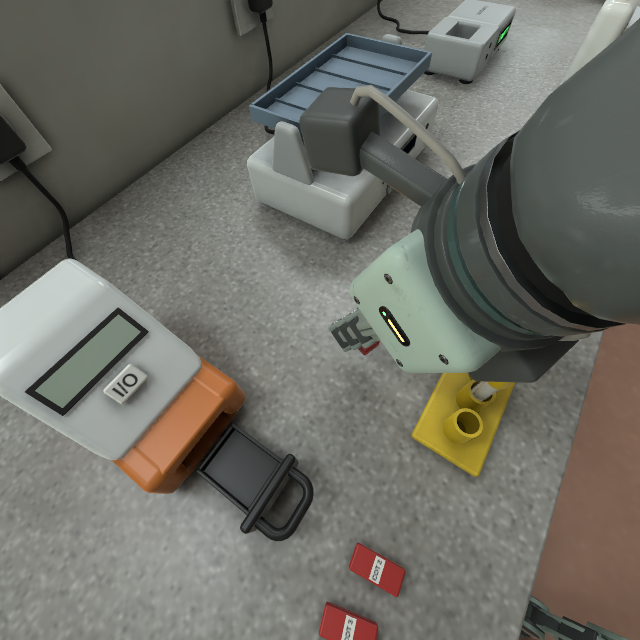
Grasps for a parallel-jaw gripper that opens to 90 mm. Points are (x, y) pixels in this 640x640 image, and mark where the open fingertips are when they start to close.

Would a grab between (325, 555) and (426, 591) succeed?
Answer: Yes

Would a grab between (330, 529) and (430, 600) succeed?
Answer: Yes

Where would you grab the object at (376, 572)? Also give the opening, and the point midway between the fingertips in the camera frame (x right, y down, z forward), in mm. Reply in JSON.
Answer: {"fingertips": [[365, 599], [385, 537]], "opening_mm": 41, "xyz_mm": [41, 184, 240]}

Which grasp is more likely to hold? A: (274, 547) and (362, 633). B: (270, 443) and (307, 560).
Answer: B

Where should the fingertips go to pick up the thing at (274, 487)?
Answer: [[260, 481], [317, 527]]

